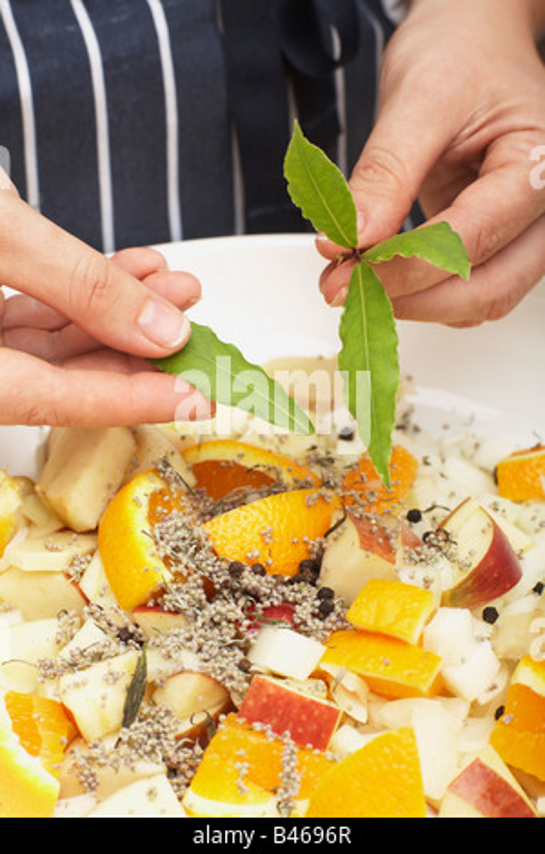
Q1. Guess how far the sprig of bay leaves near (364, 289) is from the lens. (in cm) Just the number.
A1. 52.2

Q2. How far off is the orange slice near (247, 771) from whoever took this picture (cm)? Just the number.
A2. 51.0

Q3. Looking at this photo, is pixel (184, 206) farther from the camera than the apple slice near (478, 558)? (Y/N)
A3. Y.

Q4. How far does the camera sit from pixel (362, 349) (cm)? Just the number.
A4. 51.0

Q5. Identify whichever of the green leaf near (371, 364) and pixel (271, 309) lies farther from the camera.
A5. pixel (271, 309)

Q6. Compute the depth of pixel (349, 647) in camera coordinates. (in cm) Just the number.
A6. 53.8

